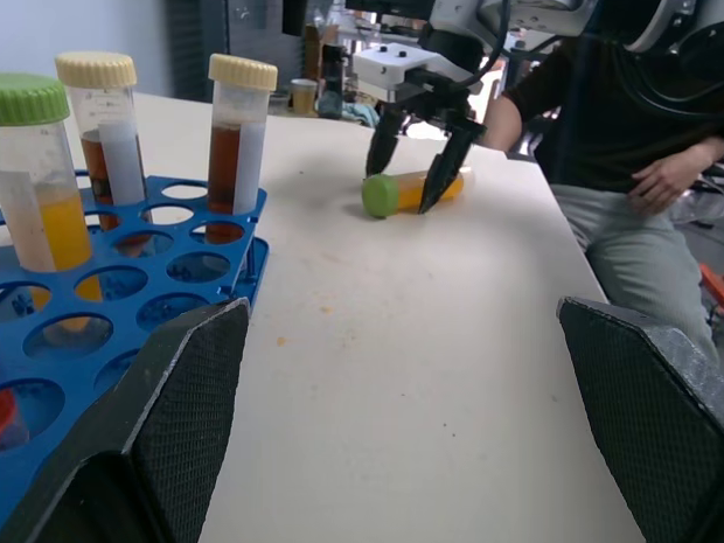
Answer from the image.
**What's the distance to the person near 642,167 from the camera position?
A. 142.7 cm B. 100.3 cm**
B

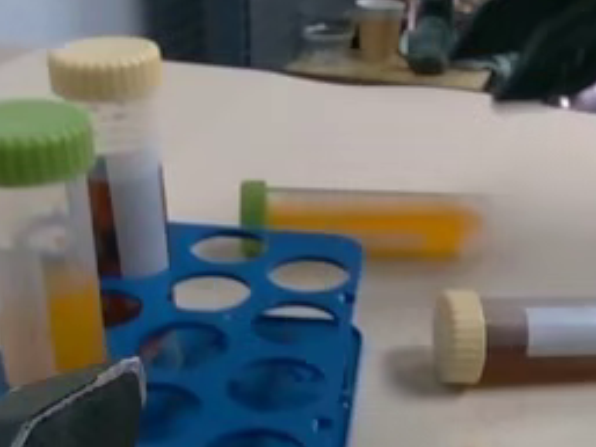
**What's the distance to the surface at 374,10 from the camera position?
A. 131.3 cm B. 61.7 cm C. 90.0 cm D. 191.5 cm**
A

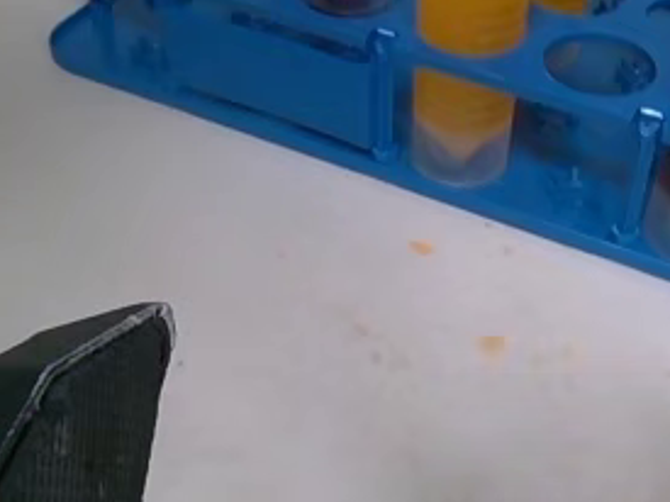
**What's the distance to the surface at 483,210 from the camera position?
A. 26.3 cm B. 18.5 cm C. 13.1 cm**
A

